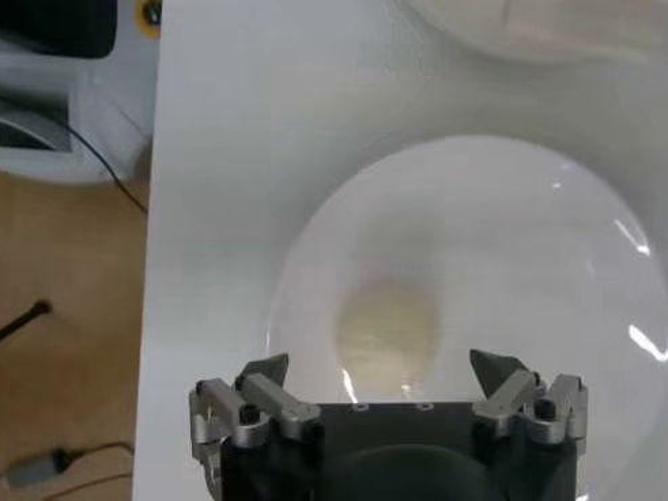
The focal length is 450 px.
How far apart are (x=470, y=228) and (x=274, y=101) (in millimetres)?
177

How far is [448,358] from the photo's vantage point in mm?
348

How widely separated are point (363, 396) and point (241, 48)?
28.1 centimetres

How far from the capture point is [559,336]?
0.345 meters

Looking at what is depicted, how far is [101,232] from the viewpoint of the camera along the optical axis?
1059 mm

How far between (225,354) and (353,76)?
234 millimetres

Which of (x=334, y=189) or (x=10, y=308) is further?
(x=10, y=308)

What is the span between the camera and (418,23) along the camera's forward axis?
339mm

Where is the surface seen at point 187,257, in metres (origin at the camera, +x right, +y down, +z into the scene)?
(-0.111, 0.006, 0.349)

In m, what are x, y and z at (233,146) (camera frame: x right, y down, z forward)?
(-0.075, -0.078, 0.345)

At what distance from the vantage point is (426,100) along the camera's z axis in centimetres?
34.2

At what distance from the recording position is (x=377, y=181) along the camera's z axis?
324mm

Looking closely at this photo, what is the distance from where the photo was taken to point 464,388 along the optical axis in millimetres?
350

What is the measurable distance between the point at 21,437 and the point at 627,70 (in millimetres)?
1368

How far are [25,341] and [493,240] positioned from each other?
1143 millimetres

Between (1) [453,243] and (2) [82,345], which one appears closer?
(1) [453,243]

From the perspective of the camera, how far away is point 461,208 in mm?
336

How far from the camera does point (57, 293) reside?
107.0 cm

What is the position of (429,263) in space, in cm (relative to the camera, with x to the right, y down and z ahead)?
(7.4, 1.0, 34.2)

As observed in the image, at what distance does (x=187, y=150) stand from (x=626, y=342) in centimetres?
37.5

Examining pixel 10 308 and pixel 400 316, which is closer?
pixel 400 316
